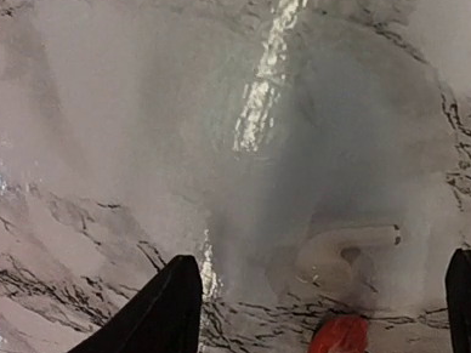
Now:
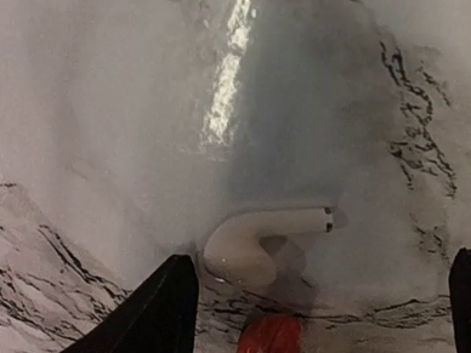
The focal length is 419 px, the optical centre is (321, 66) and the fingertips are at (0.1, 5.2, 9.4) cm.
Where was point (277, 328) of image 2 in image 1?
[349, 326]
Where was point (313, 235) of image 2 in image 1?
[383, 248]
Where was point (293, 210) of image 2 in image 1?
[369, 227]
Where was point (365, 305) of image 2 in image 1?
[420, 308]
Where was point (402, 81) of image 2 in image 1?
[457, 125]
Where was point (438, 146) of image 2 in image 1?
out of view
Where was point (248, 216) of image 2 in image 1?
[333, 231]
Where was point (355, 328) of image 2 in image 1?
[409, 328]
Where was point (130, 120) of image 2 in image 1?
[234, 153]
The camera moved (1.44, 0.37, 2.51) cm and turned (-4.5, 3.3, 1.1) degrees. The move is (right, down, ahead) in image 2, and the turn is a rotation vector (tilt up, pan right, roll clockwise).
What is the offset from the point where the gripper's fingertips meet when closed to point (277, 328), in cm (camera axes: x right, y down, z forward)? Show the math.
Match in image 1: (349, 326)
Lens distortion: too large to triangulate
Depth ≈ 9.1 cm
Right of the camera ≈ -1.1 cm
Down from the camera ≈ 6.5 cm
From the fingertips = (right, down, depth) - fingertips = (-1.1, 6.5, 9.1) - (0.1, 5.2, 9.4) = (-1.2, 1.3, -0.3) cm
Between the fingers? maybe
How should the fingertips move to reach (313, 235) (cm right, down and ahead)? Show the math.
Match in image 1: (383, 248)
Lens distortion: too large to triangulate
Depth ≈ 9.8 cm
Right of the camera ≈ -0.2 cm
Down from the camera ≈ 4.2 cm
From the fingertips = (right, down, depth) - fingertips = (-0.2, 4.2, 9.8) - (0.1, 5.2, 9.4) = (-0.3, -1.0, 0.4) cm
Between the fingers? maybe
